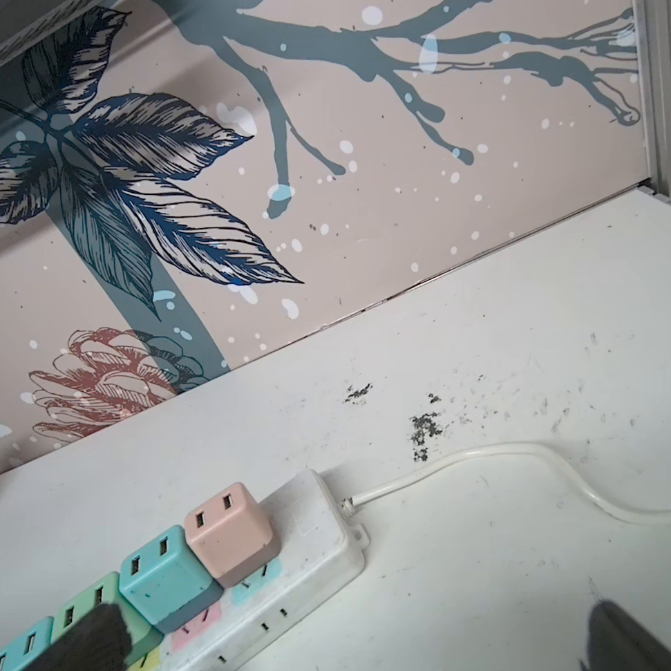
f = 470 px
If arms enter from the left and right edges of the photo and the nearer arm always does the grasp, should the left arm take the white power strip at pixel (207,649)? Yes
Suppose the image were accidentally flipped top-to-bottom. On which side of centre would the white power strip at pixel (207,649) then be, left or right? Left
